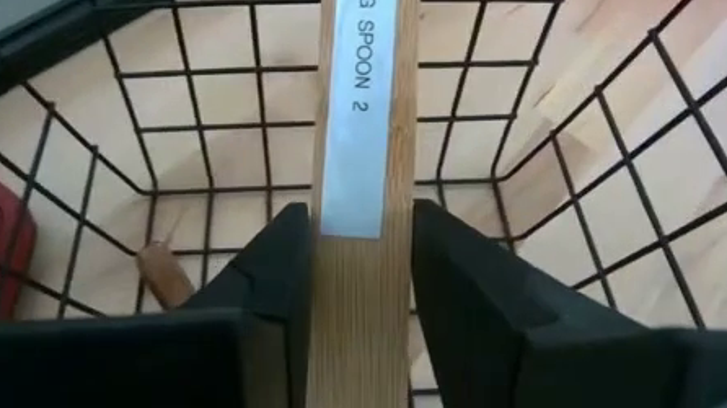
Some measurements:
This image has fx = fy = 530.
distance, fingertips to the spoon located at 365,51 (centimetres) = 3.6
